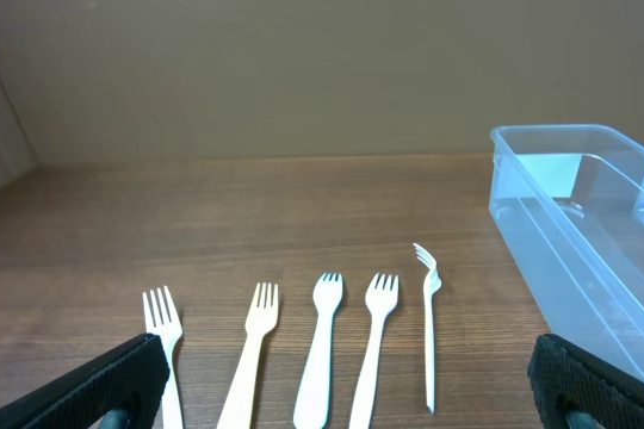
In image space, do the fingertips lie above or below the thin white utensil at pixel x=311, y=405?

above

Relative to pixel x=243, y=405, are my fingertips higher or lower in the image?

higher

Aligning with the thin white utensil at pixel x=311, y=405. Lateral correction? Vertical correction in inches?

left: 1.0, then down: 6.2

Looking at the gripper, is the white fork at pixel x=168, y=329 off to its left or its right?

left

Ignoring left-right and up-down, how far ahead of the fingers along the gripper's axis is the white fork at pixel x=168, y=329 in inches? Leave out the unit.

6.9

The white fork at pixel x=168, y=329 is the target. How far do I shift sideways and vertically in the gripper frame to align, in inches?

left: 6.0, then down: 6.1

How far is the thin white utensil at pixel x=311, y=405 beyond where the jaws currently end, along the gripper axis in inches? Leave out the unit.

4.2

